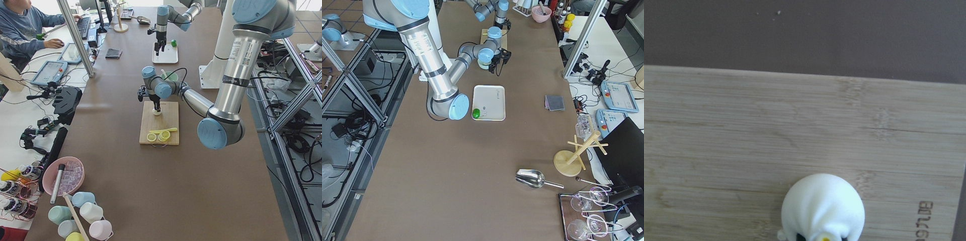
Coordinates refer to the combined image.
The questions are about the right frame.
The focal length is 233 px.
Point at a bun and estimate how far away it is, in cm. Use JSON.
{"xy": [822, 206], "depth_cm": 13.7}
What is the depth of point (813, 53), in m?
0.17
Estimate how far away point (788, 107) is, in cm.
16.2
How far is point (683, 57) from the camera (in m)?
0.18
